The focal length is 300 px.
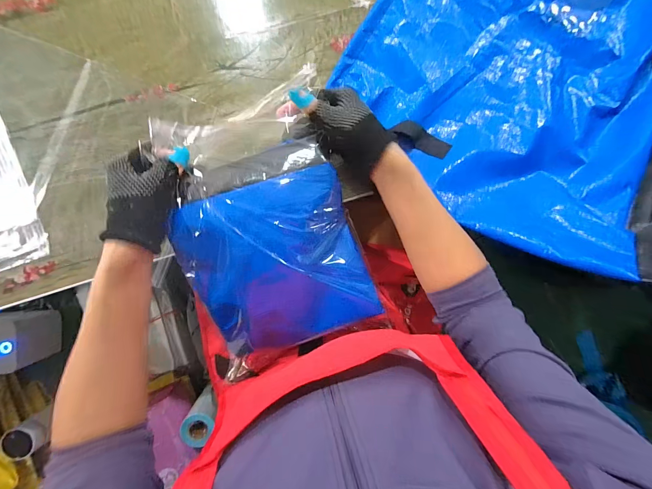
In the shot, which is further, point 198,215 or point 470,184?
point 470,184

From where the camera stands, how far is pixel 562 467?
7.20 inches

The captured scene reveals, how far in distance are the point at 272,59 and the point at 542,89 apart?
0.40 m

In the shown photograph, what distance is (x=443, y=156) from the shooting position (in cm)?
41.9

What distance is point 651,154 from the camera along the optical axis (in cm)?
40.2

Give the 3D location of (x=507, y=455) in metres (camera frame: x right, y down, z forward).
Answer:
(0.111, 0.129, 0.186)

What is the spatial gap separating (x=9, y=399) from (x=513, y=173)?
1.15 meters

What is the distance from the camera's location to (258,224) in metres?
0.33

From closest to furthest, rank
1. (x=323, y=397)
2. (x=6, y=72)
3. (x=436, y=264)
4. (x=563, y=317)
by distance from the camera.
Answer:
(x=323, y=397)
(x=436, y=264)
(x=6, y=72)
(x=563, y=317)

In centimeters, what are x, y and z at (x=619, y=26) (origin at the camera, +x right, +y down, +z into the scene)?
(42.4, -31.5, 43.7)

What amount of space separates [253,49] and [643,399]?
152.4 cm

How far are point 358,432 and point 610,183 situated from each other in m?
0.46

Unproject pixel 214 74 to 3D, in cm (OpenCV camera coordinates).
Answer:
(-15.4, -23.6, 42.0)

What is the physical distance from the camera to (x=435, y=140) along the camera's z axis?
0.43 m

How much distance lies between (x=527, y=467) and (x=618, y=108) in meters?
0.51

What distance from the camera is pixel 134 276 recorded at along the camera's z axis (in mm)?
290

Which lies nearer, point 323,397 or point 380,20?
point 323,397

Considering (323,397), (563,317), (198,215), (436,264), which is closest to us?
(323,397)

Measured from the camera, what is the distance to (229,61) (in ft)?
1.38

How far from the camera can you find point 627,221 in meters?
0.39

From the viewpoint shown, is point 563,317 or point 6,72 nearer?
point 6,72

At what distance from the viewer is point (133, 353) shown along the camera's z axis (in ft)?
0.97

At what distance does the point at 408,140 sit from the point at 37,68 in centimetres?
49.8
